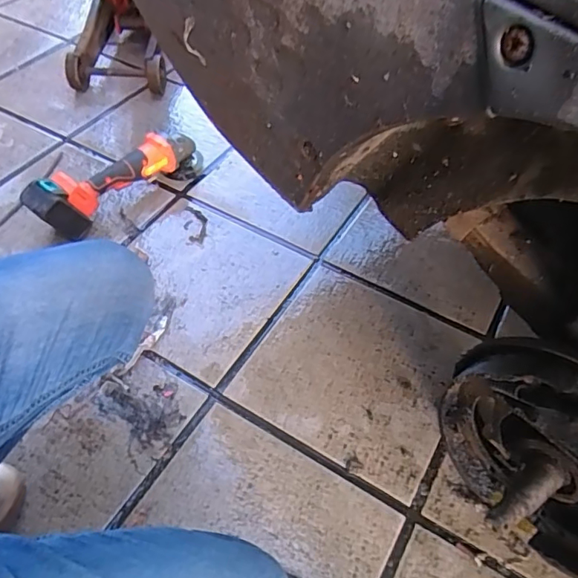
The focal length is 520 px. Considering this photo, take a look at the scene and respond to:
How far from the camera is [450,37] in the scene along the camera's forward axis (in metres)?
0.273

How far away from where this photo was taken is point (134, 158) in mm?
1009

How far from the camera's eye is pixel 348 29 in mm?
329

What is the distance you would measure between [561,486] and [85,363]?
477mm

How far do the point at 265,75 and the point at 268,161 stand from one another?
0.347 ft

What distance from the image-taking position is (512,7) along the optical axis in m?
0.239

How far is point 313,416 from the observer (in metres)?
0.779

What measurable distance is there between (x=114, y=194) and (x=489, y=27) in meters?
0.913

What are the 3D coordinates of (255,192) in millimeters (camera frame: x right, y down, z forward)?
(-71, -201, 1081)

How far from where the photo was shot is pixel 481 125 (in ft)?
1.392

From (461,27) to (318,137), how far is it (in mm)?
176

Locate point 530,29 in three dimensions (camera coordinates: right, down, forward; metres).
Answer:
(0.110, -0.118, 0.236)

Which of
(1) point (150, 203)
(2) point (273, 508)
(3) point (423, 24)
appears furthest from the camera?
(1) point (150, 203)

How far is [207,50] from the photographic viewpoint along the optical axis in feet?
1.629

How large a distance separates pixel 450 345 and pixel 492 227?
0.393 meters

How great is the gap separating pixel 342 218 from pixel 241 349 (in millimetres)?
353

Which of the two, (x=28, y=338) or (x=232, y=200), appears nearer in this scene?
(x=28, y=338)

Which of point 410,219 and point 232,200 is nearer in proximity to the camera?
point 410,219

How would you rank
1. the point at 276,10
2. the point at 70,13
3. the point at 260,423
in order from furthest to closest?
the point at 70,13 → the point at 260,423 → the point at 276,10

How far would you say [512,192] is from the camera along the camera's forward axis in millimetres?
412

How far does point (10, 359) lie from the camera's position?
19.64 inches

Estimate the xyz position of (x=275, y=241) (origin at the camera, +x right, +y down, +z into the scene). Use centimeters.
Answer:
(-2.7, -9.3, 100.3)
